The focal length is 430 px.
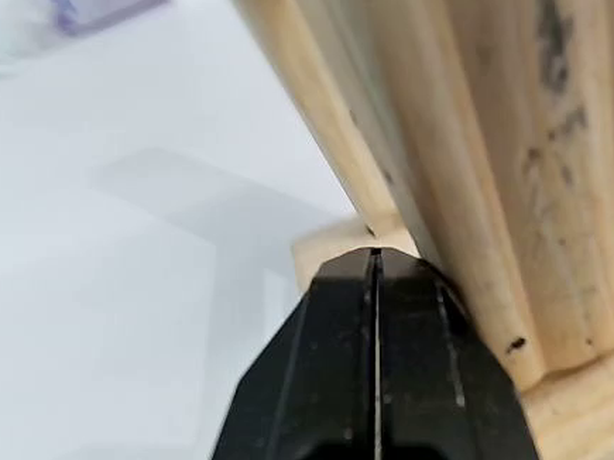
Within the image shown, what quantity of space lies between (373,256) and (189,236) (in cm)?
17.0

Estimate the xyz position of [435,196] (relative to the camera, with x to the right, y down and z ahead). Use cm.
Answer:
(2.0, -0.5, 6.5)

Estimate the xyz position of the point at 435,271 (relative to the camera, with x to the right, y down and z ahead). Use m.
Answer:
(0.023, 0.008, 0.075)

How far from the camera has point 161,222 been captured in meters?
0.246

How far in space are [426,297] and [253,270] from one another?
0.148 m

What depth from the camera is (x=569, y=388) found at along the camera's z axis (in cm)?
8.7

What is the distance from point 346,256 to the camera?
3.25 inches

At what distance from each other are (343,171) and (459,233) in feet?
0.292

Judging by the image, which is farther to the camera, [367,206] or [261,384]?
[367,206]

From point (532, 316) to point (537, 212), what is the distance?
0.023m

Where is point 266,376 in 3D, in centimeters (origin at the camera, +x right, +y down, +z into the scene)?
(-0.6, 2.1, 6.2)

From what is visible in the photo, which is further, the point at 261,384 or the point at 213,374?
the point at 213,374

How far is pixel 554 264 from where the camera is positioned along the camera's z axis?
0.232 ft

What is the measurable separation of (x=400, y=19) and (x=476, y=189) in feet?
0.088

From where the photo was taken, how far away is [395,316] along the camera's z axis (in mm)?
65

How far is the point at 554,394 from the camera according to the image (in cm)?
8.7

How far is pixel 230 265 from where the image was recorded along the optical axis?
0.215m

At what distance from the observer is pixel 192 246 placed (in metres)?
0.230

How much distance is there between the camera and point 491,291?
7.2 centimetres
